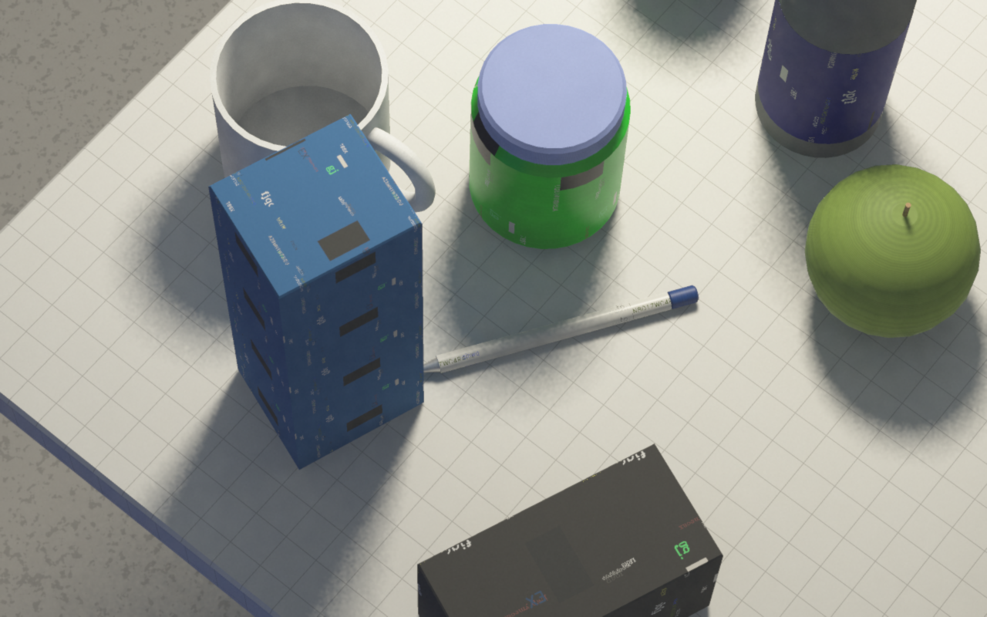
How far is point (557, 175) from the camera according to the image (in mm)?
1296

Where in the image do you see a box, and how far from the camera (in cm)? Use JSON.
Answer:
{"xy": [323, 289], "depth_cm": 116.0}

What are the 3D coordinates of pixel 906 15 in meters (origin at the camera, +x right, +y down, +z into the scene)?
(0.194, -0.138, 1.292)

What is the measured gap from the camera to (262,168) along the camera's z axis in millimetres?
1168

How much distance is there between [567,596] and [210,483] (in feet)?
0.652

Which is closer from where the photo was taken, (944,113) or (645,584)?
(645,584)

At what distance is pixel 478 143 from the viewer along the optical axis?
131.1 cm

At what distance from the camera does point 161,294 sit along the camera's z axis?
1.358 meters

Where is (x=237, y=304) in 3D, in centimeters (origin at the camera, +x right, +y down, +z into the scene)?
(-11.6, -0.2, 124.5)

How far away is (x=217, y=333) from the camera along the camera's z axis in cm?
135.0

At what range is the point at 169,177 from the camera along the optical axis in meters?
1.386

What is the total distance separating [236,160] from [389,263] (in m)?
0.184

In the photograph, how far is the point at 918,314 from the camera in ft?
4.282

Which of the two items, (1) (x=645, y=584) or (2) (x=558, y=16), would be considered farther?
(2) (x=558, y=16)

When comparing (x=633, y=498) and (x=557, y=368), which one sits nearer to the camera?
(x=633, y=498)

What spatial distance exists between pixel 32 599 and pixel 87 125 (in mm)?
427

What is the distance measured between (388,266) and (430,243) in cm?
19.7

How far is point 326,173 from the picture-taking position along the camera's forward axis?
1.168 meters
